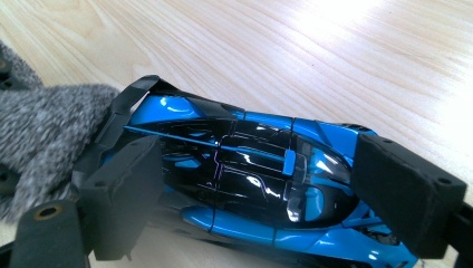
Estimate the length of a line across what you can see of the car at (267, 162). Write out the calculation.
Real size ≈ 5.7 cm
Edges: (248, 243), (279, 116)
Apparent size = √((279 − 248)² + (243 − 116)²) = 131 px
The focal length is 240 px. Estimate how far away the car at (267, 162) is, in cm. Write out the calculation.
Depth = focal length × real size ÷ apparent size = 240 × 5.7 ÷ 131 = 10.4 cm
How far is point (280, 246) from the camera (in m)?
0.09
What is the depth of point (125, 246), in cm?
6.5
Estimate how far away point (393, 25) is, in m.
0.21
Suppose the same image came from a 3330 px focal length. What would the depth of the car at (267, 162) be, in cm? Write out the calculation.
Depth = focal length × real size ÷ apparent size = 3330 × 5.7 ÷ 131 = 144.9 cm
